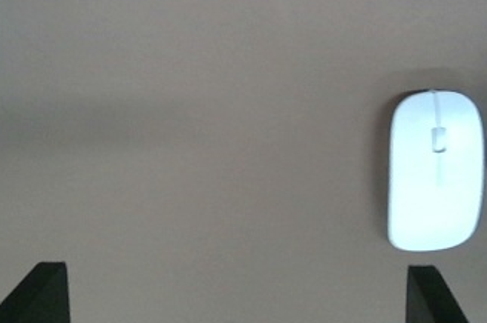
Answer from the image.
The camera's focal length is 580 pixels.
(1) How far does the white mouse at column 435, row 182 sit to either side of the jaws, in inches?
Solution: 4 in to the right
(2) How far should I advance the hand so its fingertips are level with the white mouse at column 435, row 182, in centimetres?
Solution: ~19 cm
